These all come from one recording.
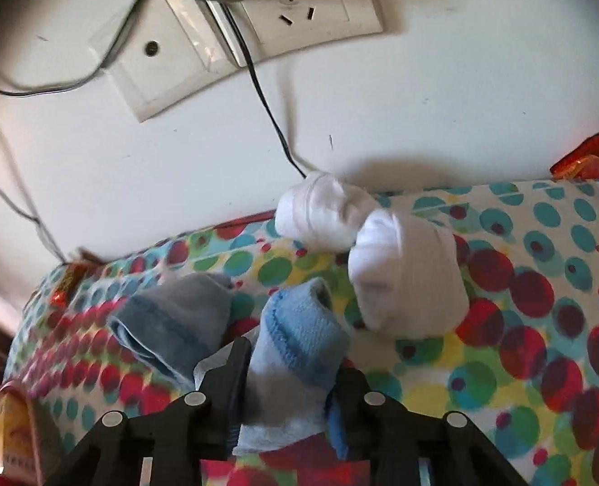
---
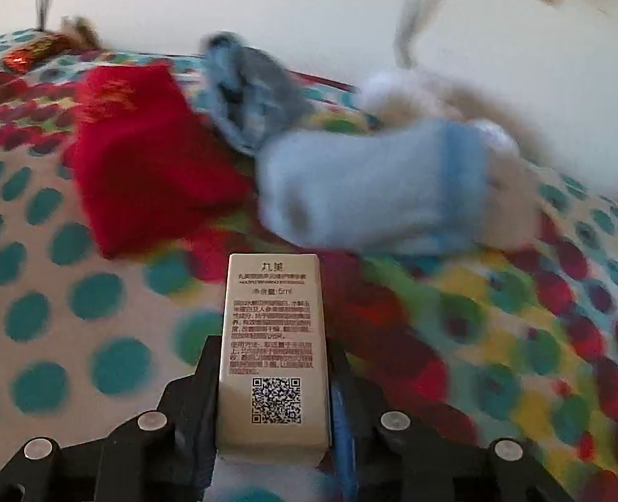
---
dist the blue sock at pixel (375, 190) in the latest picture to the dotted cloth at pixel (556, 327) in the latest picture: 113 mm
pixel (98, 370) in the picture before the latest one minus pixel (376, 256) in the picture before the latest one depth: 65 mm
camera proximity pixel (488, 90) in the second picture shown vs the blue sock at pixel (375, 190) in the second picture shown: the blue sock at pixel (375, 190) in the second picture shown
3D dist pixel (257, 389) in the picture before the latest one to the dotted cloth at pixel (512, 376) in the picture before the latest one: 115 mm
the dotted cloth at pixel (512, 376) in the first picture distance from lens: 89 mm
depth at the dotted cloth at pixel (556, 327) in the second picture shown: 155 mm
